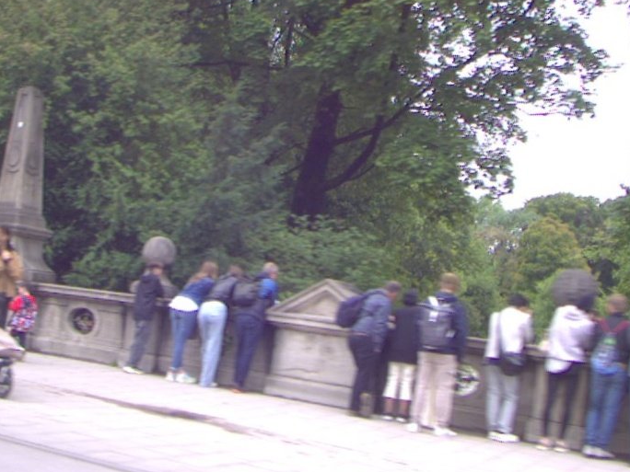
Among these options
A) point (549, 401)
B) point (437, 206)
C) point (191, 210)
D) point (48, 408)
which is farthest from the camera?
point (437, 206)

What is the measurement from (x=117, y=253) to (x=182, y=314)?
3.16 m

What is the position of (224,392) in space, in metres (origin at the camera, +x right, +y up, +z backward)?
(-1.20, -1.96, -11.65)

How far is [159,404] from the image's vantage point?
991 centimetres

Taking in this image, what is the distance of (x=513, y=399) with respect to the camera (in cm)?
1033

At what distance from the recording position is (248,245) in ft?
49.8

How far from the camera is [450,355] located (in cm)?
999

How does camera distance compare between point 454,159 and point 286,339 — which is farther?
point 454,159

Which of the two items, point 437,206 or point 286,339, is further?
point 437,206

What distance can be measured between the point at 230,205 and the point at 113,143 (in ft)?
10.9

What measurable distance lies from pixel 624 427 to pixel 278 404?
3.91 meters

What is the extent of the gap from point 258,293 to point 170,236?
3.50 metres

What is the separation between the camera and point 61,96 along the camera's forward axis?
15.0 m

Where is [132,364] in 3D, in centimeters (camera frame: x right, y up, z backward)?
(-258, -174, -1248)

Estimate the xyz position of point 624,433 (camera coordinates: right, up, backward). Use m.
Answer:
(3.33, -2.08, -10.06)

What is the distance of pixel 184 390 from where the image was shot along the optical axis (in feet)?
37.4

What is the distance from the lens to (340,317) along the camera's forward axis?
10.9m

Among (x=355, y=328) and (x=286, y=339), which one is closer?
(x=355, y=328)

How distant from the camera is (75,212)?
50.3 ft

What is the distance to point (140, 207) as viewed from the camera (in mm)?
15380

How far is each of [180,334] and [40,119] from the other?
4902mm

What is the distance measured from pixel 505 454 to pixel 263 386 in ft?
12.6

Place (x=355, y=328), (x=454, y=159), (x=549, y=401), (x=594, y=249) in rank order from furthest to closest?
1. (x=594, y=249)
2. (x=454, y=159)
3. (x=355, y=328)
4. (x=549, y=401)
